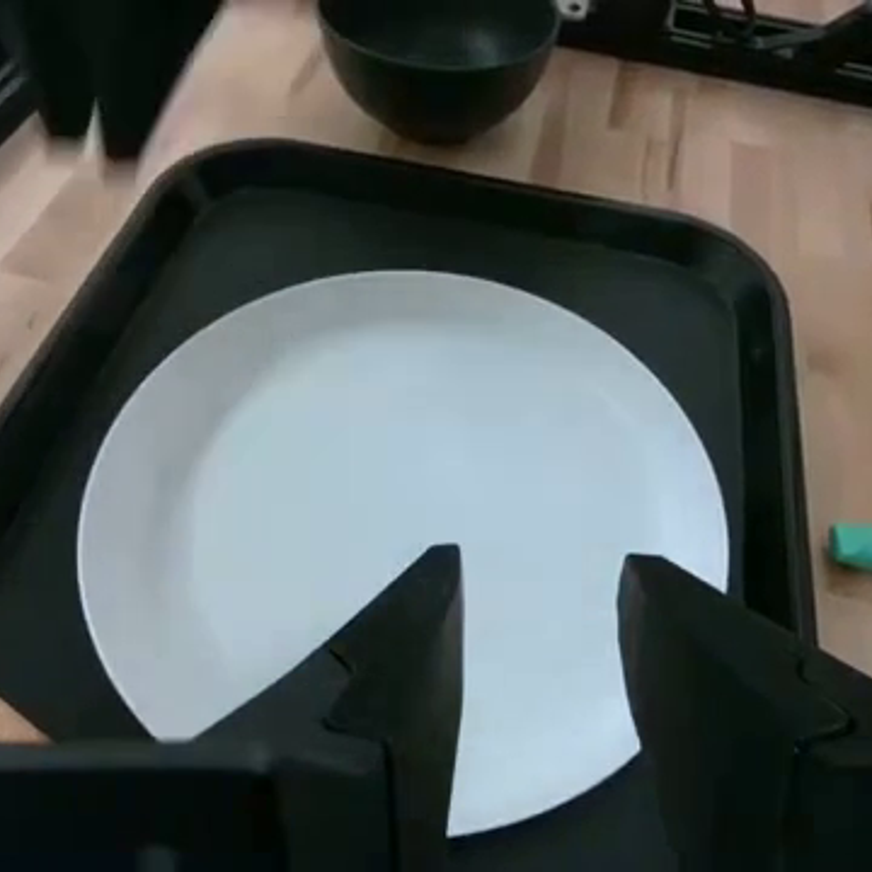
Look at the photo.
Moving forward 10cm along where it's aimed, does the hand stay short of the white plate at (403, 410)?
yes

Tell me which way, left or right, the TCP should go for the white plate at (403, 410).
left

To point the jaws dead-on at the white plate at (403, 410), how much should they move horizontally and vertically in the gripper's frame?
left by 4.4cm, then down by 5.7cm

